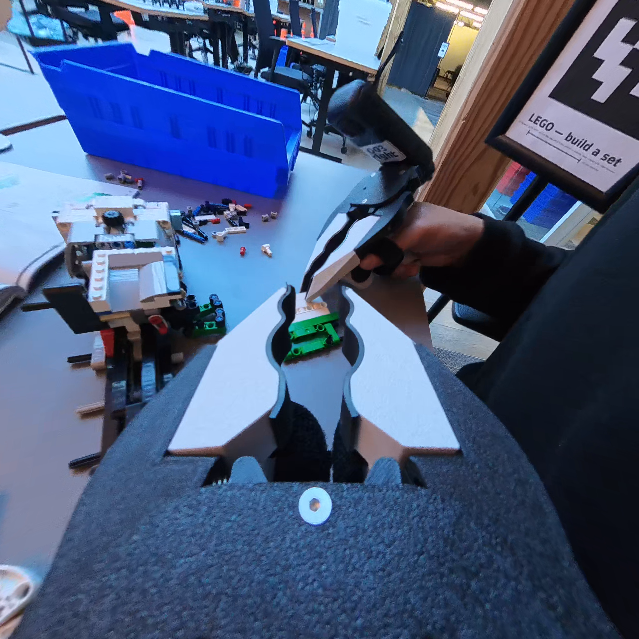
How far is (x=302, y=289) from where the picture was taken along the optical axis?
0.917 feet

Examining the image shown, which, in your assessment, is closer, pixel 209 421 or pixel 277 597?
pixel 277 597

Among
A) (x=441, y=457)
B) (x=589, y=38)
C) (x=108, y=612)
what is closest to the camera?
(x=108, y=612)

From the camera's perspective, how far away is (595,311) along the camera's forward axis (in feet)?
0.617

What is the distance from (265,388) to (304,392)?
14.1 centimetres

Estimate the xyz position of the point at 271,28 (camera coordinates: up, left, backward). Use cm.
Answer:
(269.1, 44.2, -247.9)

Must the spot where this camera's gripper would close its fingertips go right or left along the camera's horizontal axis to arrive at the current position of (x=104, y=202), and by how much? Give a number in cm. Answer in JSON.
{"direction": "left", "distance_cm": 16.2}

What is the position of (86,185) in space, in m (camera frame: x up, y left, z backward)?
(0.162, 0.281, -0.323)

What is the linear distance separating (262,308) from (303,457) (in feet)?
0.370

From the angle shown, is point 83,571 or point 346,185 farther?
point 346,185

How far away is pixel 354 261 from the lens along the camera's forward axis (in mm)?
250

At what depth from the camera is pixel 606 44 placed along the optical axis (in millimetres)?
381

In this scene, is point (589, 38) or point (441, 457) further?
point (589, 38)

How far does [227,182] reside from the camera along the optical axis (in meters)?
0.394

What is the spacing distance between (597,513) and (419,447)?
0.182m

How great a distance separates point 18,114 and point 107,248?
1.478ft

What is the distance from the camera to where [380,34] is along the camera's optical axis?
9.331 ft

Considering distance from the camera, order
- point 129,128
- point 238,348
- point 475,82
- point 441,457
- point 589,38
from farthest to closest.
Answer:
point 475,82, point 589,38, point 129,128, point 238,348, point 441,457

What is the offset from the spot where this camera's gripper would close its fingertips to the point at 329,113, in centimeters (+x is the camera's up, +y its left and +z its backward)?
(16.3, -0.9, -7.9)

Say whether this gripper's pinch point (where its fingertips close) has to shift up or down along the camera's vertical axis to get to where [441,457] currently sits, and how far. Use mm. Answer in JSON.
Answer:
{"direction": "down", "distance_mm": 46}

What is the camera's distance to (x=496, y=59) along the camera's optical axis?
0.529 metres

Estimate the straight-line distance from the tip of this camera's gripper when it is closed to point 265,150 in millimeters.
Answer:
296

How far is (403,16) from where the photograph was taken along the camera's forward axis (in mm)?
3533

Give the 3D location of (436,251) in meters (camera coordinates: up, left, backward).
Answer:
(0.076, -0.130, -0.299)

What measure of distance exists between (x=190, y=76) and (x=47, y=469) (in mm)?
582

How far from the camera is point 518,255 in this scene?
0.299m

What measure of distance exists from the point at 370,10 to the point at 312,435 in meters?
4.198
